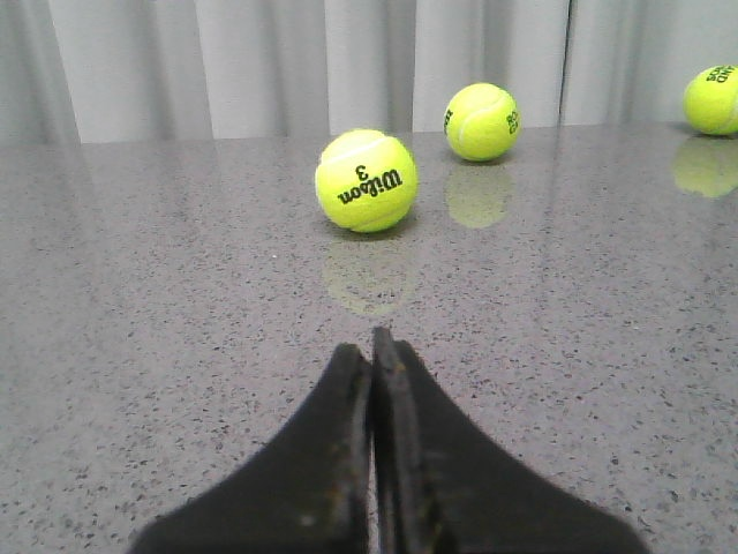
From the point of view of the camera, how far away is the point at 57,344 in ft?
0.95

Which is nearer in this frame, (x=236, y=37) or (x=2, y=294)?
(x=2, y=294)

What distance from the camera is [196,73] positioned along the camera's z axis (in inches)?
25.46

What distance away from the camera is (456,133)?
51.3cm

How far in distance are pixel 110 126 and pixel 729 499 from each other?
0.69m

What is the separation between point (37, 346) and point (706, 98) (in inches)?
23.07

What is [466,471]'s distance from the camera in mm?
71

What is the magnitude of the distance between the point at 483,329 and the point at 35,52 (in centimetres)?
63.8

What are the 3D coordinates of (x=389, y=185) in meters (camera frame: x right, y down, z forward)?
(0.012, -0.042, 0.362)

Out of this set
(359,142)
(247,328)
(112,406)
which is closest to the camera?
(112,406)

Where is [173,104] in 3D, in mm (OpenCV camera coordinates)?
(-232, -174, 672)

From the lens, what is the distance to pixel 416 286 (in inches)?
12.57

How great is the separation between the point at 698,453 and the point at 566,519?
0.17 metres

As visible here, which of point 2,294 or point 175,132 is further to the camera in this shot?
point 175,132

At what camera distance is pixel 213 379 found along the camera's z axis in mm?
254

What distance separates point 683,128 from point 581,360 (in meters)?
0.45

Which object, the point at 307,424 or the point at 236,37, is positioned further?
the point at 236,37

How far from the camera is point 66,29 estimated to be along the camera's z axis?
62.2 cm

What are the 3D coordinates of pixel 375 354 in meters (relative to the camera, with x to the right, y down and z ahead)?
(0.001, 0.021, 0.116)

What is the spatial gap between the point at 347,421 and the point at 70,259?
1.195 ft

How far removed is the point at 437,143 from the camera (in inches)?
23.94

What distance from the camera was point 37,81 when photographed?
67.0 centimetres

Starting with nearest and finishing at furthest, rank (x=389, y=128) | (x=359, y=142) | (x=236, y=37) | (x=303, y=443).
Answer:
1. (x=303, y=443)
2. (x=359, y=142)
3. (x=236, y=37)
4. (x=389, y=128)
